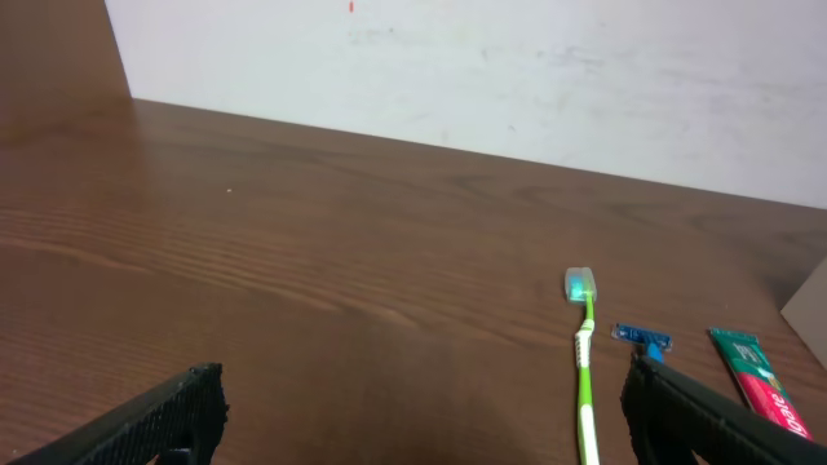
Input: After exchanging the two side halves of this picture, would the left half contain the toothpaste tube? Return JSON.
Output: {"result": "yes"}
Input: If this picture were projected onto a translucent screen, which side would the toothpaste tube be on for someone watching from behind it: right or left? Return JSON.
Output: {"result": "left"}
